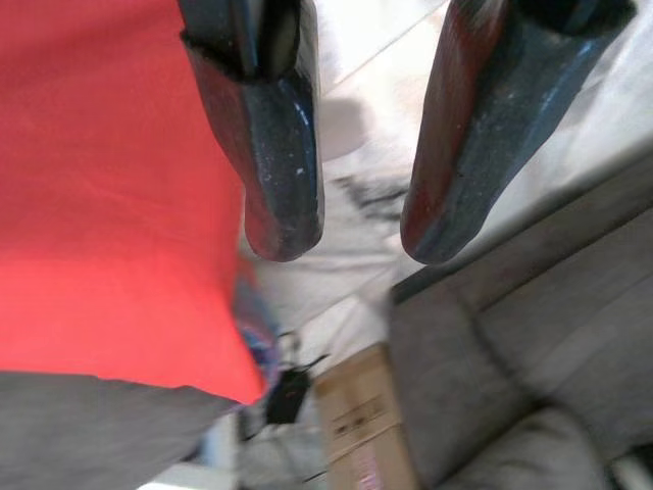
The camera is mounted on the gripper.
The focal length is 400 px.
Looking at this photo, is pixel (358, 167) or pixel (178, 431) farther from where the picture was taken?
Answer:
Pixel (358, 167) is further away.
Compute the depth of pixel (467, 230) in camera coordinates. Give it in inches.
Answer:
The depth is 3 in.
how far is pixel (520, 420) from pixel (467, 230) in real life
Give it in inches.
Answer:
Looks like 31 in.
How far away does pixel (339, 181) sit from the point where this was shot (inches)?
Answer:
Roughly 32 in.
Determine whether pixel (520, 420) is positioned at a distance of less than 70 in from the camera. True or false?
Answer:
true
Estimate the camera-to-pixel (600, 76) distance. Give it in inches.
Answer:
About 31 in.
